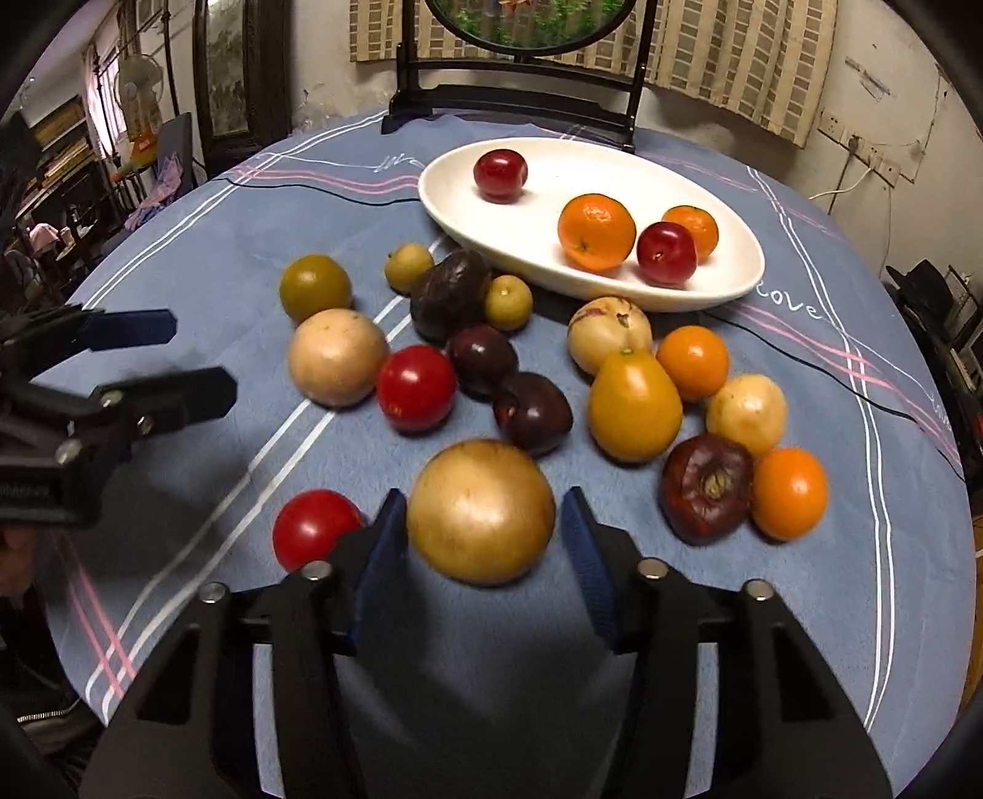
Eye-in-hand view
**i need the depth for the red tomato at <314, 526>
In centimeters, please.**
9.9 cm

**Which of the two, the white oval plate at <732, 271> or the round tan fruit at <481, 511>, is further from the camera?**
The white oval plate

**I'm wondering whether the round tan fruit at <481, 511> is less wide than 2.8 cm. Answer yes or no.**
No

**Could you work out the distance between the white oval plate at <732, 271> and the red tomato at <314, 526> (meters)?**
0.279 m

